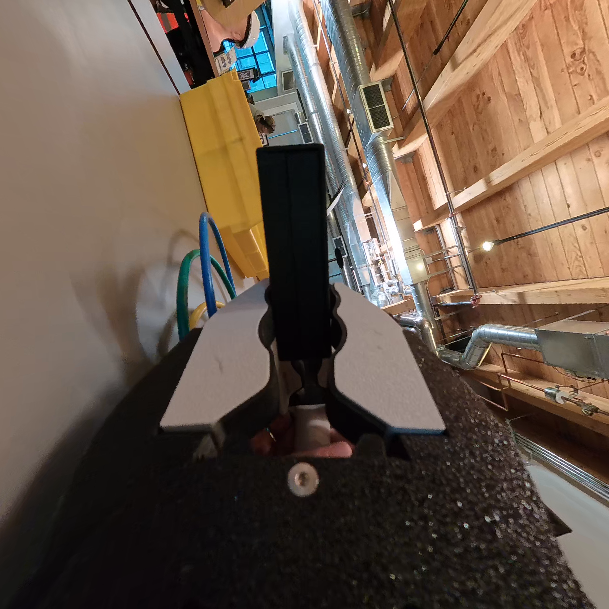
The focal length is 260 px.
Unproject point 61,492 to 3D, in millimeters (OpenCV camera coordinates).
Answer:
(-65, 50, 68)

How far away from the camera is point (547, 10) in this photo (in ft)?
6.77

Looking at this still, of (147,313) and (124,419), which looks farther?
(147,313)

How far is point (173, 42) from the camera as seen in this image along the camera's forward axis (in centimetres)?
182.0

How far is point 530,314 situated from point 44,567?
4.03 m

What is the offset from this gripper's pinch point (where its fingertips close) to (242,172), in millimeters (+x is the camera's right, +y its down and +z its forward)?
(-89, -180, 225)

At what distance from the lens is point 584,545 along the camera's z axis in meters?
2.06

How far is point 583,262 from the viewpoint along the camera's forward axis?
7.678ft

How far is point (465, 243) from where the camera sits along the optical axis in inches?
143.98

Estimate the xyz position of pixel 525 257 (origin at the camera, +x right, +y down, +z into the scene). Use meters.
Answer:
(2.477, -0.532, 2.865)

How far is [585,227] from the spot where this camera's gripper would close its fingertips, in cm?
331.6

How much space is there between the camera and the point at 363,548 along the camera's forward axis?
0.04m

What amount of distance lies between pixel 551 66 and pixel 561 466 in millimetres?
3602

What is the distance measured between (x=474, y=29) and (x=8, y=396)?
12.167 ft

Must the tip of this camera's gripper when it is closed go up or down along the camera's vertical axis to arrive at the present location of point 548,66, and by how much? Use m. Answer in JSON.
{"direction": "up", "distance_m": 2.005}

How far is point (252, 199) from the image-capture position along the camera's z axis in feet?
1.17

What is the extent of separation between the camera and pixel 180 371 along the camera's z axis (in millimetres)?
76

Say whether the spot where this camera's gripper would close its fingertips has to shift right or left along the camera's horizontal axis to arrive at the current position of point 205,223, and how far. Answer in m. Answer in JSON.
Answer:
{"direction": "left", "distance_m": 0.075}

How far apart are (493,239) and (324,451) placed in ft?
12.99

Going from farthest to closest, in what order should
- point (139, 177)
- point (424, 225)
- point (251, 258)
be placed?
point (424, 225) > point (251, 258) > point (139, 177)

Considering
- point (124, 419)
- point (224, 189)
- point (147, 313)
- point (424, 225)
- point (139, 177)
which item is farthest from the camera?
point (424, 225)

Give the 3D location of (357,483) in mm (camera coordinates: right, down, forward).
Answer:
(10, 34, 49)

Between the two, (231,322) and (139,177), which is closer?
(231,322)

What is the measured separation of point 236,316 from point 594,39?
3374mm

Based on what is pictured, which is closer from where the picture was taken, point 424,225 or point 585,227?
point 585,227

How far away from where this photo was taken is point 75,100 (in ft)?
0.42
